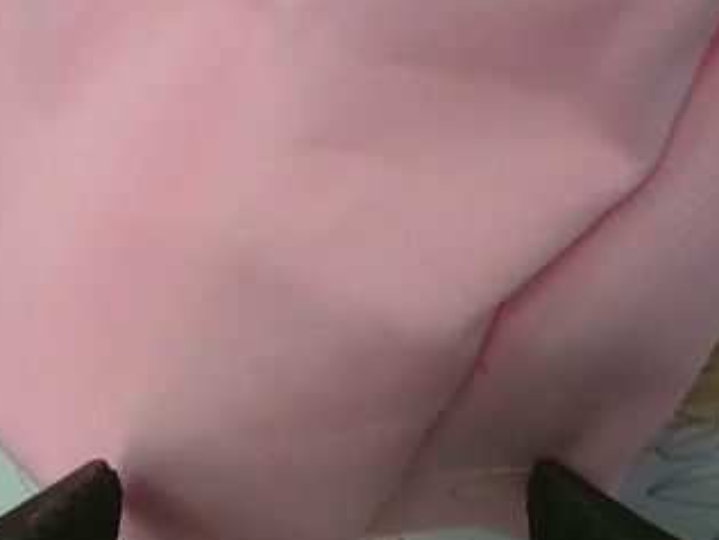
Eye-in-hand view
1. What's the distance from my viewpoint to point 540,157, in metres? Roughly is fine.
0.12 m
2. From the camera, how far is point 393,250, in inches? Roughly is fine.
5 in
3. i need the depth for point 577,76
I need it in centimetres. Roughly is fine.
11 cm
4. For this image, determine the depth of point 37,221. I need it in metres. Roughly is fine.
0.17 m
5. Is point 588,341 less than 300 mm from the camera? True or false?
true
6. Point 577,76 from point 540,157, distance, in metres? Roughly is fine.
0.01 m
